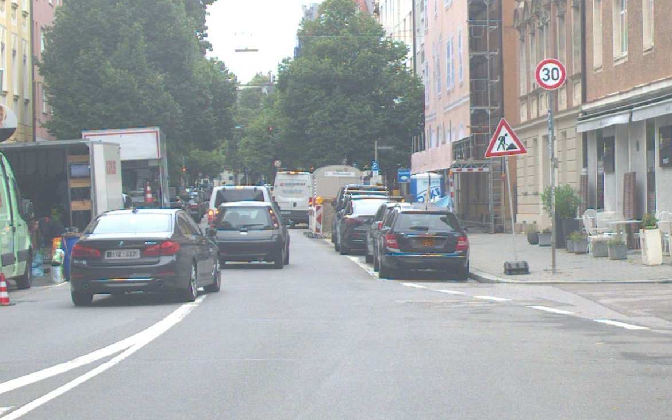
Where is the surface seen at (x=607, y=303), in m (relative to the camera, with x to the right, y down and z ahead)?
(3.95, 1.35, 28.50)

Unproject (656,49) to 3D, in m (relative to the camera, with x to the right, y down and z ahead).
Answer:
(7.71, -3.84, 47.16)

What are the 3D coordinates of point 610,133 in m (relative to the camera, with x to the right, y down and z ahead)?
(7.59, -2.10, 54.31)

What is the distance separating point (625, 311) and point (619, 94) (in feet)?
85.7

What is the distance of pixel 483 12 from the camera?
74553mm

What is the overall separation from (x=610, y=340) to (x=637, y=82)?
29.0m

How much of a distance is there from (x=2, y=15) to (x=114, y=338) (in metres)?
53.1

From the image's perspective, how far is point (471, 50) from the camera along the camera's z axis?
78.0 meters

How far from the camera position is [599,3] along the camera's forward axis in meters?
55.8

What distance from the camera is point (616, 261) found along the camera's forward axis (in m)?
40.9

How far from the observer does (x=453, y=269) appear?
3799 centimetres

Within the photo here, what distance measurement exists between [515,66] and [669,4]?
3038 centimetres

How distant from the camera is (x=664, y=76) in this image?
46.4m

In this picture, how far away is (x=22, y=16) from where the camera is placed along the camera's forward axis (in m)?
79.3

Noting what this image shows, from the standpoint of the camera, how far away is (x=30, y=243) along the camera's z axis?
3594cm

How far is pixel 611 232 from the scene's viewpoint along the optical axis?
51393mm

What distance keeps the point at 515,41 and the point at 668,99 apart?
3006 centimetres
